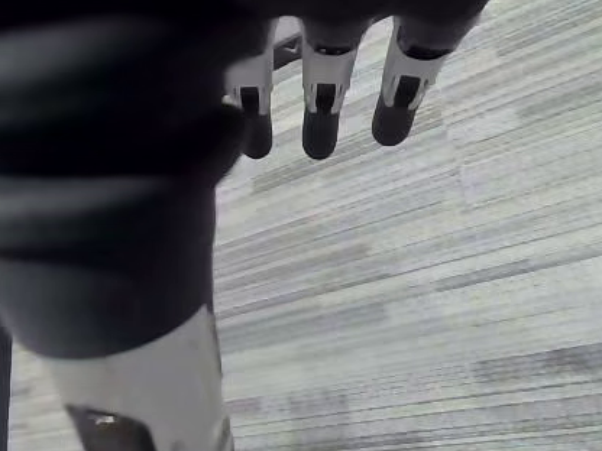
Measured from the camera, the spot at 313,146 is 7 in away.
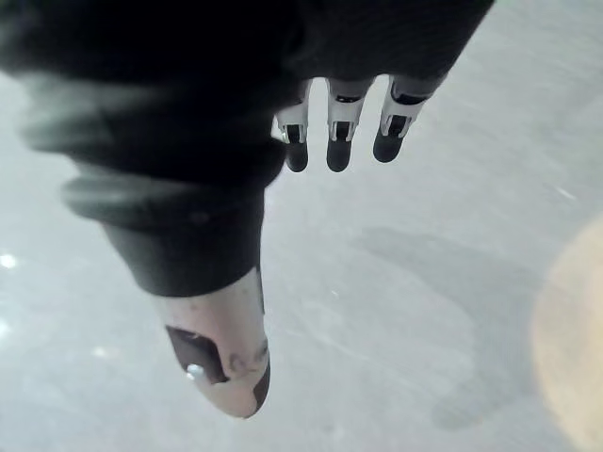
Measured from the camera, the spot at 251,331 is 3 in away.
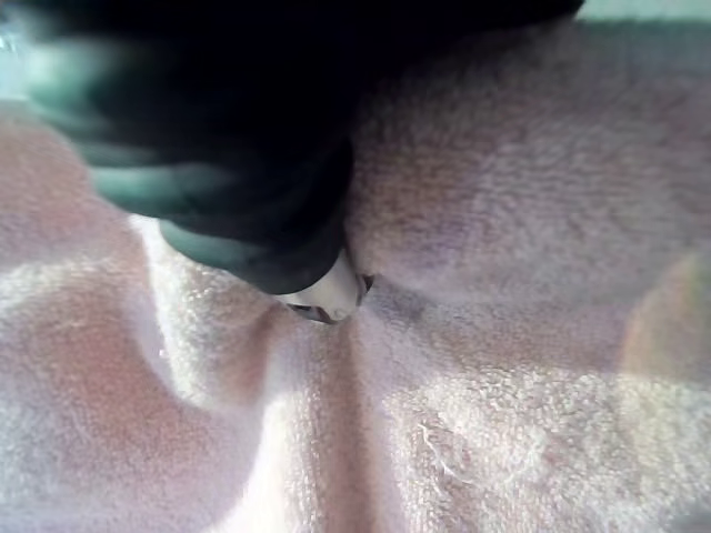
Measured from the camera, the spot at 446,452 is 4 in away.
